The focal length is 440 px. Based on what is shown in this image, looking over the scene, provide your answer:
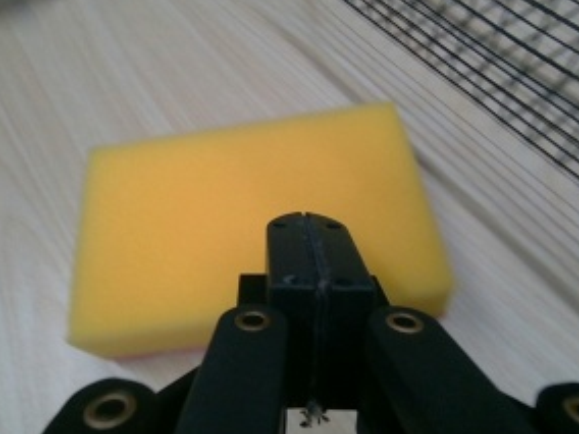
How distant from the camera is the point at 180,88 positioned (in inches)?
8.14

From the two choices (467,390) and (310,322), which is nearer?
(467,390)

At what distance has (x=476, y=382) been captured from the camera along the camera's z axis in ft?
0.190

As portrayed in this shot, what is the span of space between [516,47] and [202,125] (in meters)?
0.140

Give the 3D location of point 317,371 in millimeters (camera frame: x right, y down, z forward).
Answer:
(5, 27, 78)

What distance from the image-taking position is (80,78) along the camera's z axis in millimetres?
218

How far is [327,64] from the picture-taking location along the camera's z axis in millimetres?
204

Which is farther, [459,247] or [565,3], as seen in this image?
[565,3]

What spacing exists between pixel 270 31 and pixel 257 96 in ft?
0.144

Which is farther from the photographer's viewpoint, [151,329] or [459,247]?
[459,247]

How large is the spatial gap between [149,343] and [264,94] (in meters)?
0.120

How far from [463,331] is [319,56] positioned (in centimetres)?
13.5

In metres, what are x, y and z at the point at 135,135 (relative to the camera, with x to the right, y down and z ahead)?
(-0.069, -0.037, 0.195)

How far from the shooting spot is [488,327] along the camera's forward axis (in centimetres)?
14.1

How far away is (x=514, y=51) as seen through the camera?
196mm

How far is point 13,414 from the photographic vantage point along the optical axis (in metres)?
0.140

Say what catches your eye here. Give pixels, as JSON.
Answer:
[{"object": "sponge", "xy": [235, 217]}]

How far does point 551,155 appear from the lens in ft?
0.545
